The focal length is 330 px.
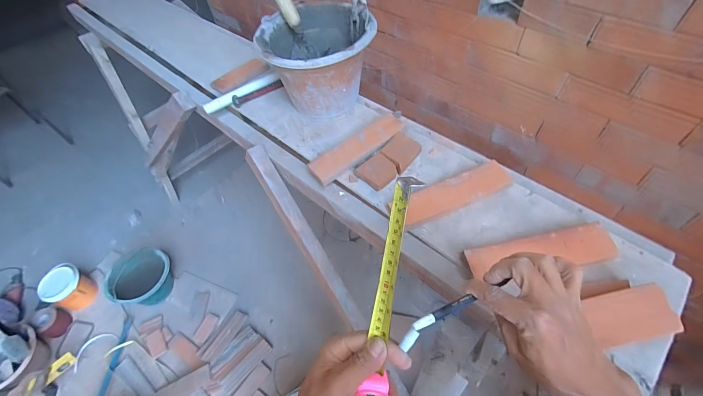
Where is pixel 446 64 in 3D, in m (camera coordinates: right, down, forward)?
(0.259, -0.362, 0.893)

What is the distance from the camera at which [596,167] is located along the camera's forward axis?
2.545 ft

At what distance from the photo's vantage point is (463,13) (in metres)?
0.775

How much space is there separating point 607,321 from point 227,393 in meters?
1.351

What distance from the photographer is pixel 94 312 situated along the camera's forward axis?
1.519 meters

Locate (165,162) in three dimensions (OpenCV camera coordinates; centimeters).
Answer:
(-94.2, -17.8, 167.0)

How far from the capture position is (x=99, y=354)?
1.472 metres

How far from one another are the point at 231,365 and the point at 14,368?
80.4 centimetres

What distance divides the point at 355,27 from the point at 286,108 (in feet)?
0.777

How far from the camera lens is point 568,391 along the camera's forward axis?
289 mm

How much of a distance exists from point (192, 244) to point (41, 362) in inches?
29.69

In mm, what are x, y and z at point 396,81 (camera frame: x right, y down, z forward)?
(145, -376, 1066)

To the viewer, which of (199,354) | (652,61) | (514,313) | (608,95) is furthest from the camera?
(199,354)

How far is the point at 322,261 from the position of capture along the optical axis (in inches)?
30.54

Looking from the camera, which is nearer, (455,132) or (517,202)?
(517,202)

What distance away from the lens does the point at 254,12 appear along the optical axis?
4.465 ft

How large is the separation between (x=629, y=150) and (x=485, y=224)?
40.9 cm

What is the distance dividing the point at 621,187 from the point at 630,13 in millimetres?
382

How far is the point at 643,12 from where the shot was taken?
0.553m

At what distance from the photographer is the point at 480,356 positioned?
505 mm

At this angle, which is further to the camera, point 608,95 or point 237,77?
point 237,77

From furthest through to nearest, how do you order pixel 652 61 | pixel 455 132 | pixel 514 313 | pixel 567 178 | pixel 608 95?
pixel 455 132, pixel 567 178, pixel 608 95, pixel 652 61, pixel 514 313

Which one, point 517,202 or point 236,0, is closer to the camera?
point 517,202
